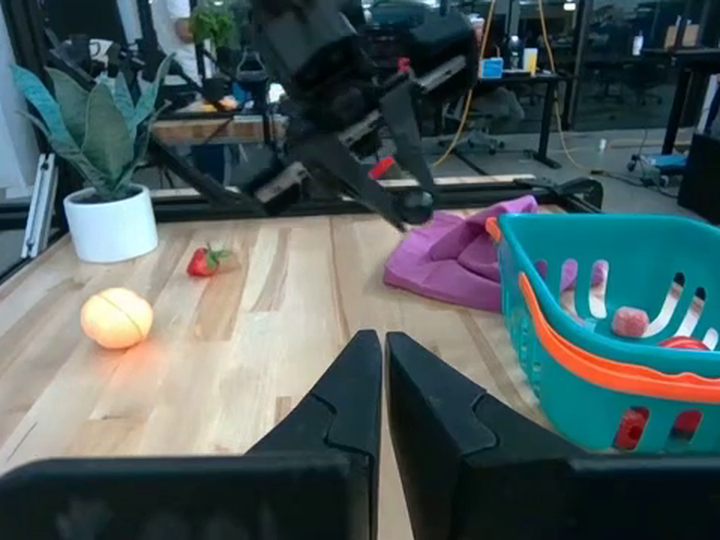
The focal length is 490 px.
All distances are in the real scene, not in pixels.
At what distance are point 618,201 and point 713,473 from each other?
13.283 feet

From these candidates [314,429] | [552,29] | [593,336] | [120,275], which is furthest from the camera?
[552,29]

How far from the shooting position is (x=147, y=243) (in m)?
0.612

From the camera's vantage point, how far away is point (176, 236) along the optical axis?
0.669 meters

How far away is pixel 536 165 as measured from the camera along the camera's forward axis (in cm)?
417.6

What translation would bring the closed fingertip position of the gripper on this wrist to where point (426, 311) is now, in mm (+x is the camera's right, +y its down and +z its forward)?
(56, 21, 362)

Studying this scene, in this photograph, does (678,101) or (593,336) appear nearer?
(593,336)

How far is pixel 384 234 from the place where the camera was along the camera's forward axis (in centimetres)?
66.5

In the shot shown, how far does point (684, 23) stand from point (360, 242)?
421.6cm

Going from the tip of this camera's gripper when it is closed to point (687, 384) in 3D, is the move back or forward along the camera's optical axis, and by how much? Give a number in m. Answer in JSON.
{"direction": "forward", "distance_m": 0.130}

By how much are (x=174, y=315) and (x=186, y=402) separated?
0.137 metres

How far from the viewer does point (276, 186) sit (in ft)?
1.081

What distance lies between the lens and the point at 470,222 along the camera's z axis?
0.539m

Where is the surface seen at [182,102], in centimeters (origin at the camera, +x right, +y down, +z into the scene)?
(-74.9, -70.4, 203.6)

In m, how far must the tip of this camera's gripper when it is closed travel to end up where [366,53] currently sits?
0.248

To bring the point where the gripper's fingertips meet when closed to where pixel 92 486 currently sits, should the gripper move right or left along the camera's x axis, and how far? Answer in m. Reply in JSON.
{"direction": "left", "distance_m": 0.026}

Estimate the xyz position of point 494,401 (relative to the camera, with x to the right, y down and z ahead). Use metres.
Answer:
(0.020, 0.019, 0.073)

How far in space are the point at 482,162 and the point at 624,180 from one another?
1146 millimetres

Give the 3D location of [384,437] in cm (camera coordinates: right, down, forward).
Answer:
(1.6, 10.6, 31.3)

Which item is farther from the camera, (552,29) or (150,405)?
(552,29)

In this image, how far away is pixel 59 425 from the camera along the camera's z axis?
32.9 cm

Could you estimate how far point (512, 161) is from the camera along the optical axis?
436.3 centimetres

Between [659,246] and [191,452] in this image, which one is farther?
[659,246]

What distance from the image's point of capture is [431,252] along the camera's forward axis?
559 mm

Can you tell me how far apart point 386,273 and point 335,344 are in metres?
0.131

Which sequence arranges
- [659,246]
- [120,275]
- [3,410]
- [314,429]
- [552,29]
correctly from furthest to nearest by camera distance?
[552,29], [120,275], [659,246], [3,410], [314,429]

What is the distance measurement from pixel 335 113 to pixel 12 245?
561mm
